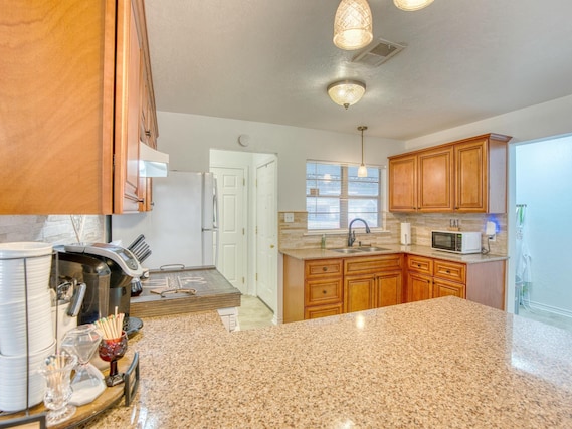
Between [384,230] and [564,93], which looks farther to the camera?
[384,230]

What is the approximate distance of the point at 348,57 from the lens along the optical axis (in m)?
1.99

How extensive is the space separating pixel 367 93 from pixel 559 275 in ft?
12.0

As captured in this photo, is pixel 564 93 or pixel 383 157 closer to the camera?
pixel 564 93

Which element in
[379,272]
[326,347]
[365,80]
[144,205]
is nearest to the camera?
[326,347]

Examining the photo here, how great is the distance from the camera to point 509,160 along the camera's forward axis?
123 inches

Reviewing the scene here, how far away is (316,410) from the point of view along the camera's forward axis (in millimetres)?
713

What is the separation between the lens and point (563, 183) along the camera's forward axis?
12.7 ft

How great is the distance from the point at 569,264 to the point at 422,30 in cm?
391

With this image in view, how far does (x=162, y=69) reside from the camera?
7.21ft

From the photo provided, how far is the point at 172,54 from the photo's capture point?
6.55ft

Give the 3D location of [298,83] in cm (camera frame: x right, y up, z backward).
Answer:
(10, 105, -242)

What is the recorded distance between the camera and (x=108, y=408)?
72 cm

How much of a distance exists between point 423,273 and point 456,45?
2359mm

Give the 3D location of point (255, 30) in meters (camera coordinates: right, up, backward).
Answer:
(-0.17, 1.06, -1.73)

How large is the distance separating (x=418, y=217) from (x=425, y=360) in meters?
3.57

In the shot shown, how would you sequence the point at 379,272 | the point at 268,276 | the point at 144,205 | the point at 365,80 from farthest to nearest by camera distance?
the point at 268,276 > the point at 379,272 > the point at 365,80 > the point at 144,205

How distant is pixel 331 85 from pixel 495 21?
43.8 inches

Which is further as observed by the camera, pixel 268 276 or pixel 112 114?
pixel 268 276

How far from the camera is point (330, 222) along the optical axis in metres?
4.02

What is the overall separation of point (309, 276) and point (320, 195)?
1228mm

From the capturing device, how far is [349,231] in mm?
3955

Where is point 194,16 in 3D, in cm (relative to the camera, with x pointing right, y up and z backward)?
(-49, 106, -162)
